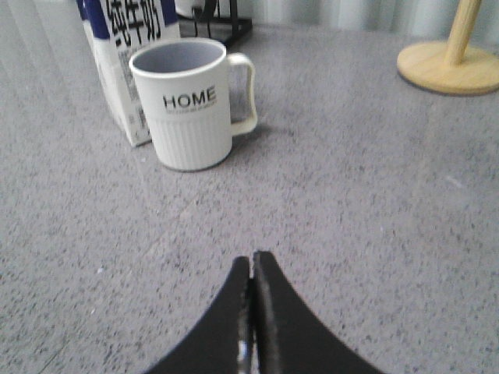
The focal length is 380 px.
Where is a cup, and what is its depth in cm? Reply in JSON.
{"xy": [181, 74], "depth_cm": 28.5}
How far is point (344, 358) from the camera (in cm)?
6.4
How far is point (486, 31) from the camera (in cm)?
56.5
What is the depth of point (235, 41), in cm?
62.8
